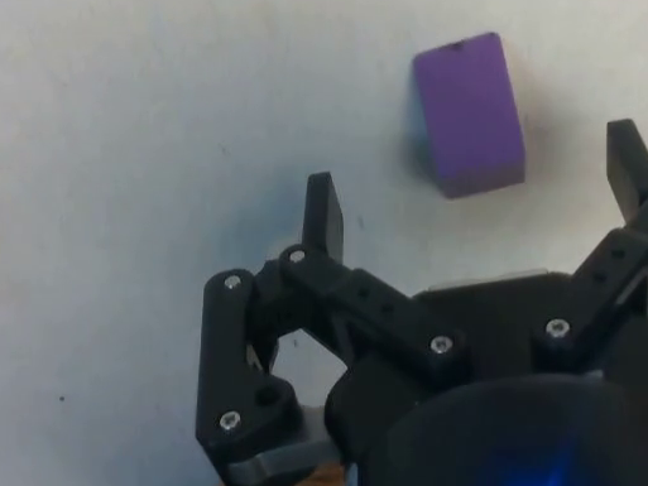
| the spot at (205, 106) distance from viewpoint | 26.8 cm. |
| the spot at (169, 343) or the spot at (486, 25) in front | The spot at (486, 25). |
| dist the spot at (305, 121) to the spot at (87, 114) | 7.5 cm. |
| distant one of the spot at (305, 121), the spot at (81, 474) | The spot at (81, 474). |
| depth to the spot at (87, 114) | 27.2 cm. |
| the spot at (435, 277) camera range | 30.9 cm. |
